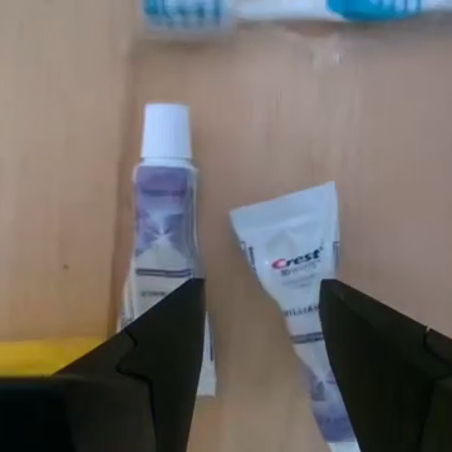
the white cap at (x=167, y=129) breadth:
1.5 cm
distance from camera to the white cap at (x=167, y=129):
13.1 cm
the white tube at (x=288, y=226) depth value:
13.4 cm
